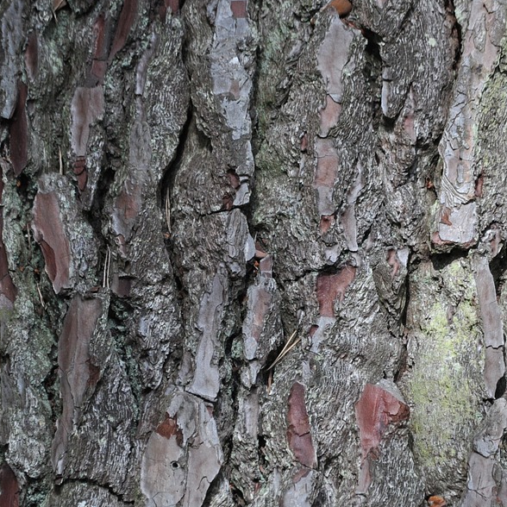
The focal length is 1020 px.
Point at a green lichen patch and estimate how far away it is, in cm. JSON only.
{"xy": [444, 371], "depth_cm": 49.2}
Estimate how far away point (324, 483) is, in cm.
48.5
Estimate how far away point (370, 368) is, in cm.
49.0
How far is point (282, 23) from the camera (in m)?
0.494
